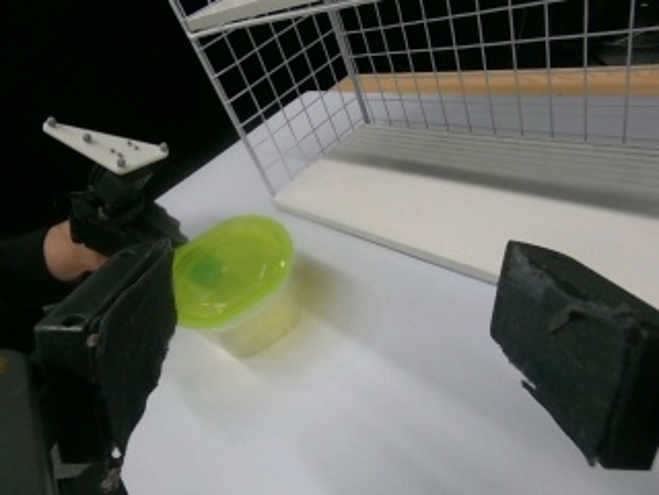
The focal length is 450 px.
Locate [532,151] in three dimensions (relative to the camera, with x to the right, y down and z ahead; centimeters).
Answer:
(16.2, -7.7, 37.4)

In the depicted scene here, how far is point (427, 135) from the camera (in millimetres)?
452

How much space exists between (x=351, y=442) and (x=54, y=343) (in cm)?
22.0

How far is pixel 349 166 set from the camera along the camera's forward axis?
18.12 inches

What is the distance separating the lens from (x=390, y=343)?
0.295m

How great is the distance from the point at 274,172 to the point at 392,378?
334 mm

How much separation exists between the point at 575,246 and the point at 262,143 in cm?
44.1

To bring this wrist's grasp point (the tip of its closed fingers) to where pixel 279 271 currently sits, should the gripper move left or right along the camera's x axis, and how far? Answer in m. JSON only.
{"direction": "left", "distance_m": 0.033}

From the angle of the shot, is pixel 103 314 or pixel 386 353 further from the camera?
pixel 386 353

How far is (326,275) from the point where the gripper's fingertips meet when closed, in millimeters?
255

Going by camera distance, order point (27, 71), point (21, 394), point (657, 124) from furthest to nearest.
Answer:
point (27, 71)
point (657, 124)
point (21, 394)

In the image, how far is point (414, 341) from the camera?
0.291 meters

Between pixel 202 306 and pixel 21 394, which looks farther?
pixel 202 306

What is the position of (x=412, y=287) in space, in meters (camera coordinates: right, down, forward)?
(0.059, 0.029, 0.326)

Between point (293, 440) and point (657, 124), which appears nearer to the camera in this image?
point (293, 440)

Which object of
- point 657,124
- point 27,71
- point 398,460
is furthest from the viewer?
point 27,71

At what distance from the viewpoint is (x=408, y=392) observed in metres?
0.264

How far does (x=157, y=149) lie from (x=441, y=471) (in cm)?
30.6

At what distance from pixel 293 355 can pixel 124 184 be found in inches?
7.24

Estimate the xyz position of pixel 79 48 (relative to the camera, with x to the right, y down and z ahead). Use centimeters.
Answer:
(-59.2, -47.2, 100.2)

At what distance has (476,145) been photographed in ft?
1.333

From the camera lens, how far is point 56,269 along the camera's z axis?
1.216ft

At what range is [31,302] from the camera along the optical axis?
1.261 feet

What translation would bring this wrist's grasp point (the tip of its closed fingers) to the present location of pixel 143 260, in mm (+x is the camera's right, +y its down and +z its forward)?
(-33, -6, -32)

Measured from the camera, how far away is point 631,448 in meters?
0.073

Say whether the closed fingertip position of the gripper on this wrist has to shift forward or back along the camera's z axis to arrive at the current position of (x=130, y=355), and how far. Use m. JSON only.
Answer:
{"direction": "back", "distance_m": 0.041}

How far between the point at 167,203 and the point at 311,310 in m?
0.339
